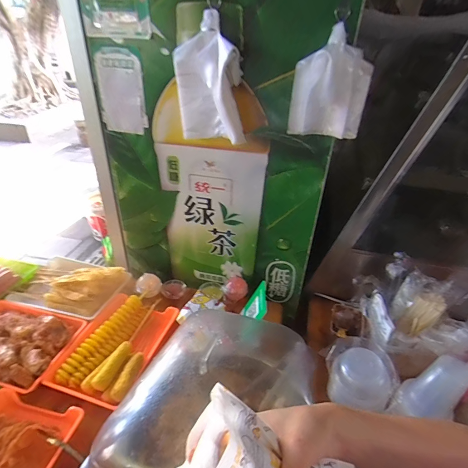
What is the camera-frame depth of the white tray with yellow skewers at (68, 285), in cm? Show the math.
Edges: (6, 298), (131, 275)
Real size across the line of sight ≈ 38.2 cm
Size in pixels = √((131 - 6)² + (298 - 275)²) = 127 px
Focal length ≈ 310 px
Distance = focal length · real size / size in pixels = 310 · 38.2 / 127 = 93.2 cm
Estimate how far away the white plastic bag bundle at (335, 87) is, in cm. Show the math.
Edges: (342, 21), (325, 136)
Real size across the line of sight ≈ 24.2 cm
Size in pixels = √((342 - 325)² + (136 - 21)²) = 116 px
Distance = focal length · real size / size in pixels = 310 · 24.2 / 116 = 64.7 cm
